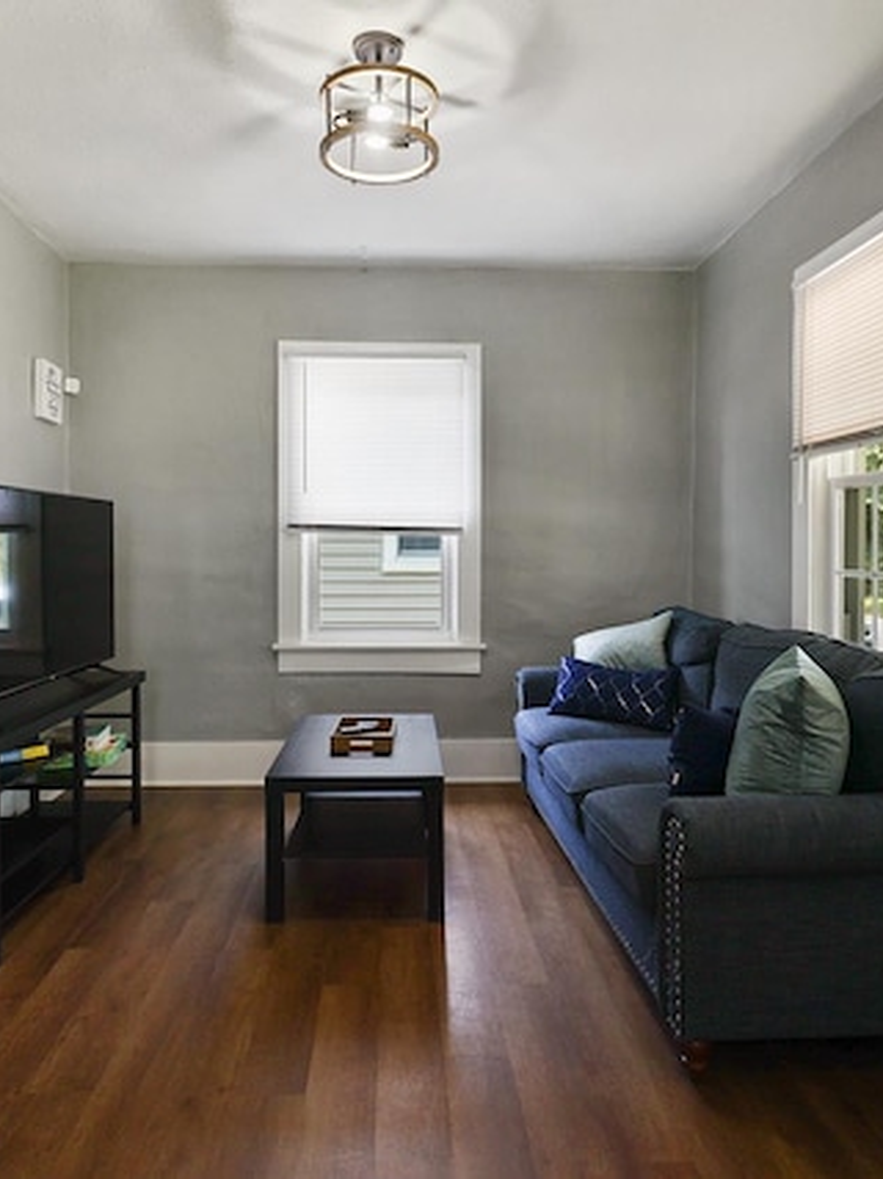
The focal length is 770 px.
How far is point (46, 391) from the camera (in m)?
3.71
